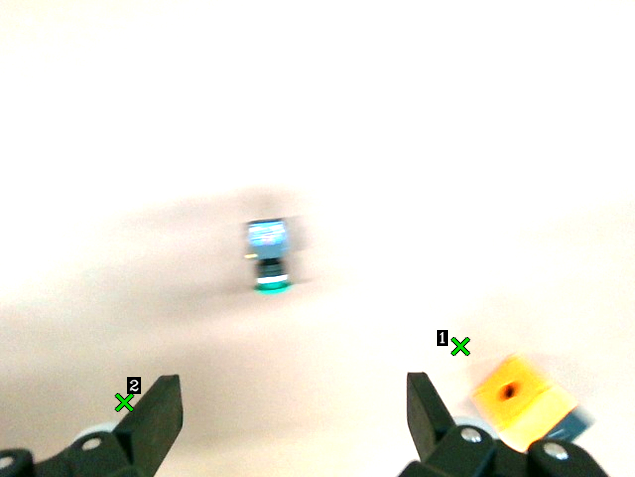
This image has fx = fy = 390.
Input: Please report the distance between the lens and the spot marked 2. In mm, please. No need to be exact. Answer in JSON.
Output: {"value_mm": 468}
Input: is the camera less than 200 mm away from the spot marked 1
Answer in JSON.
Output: {"value": false}
